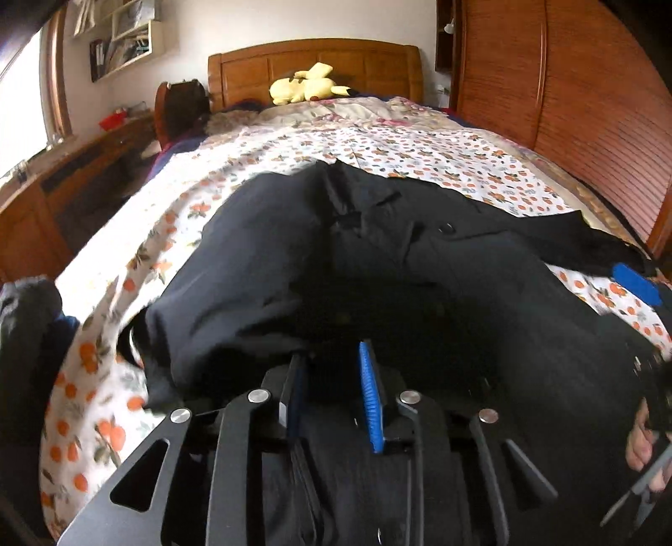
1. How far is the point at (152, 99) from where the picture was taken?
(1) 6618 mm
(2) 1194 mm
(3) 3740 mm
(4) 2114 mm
2
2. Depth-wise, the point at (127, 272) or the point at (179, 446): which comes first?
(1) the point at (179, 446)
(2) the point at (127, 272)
1
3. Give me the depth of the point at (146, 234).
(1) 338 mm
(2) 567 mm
1
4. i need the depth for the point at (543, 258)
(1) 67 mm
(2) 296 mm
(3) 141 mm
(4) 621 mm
2
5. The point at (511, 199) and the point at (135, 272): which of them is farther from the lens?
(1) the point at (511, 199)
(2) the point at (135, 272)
1
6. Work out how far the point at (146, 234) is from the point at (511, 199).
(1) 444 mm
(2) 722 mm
2
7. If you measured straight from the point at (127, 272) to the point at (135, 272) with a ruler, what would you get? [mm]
13 mm.
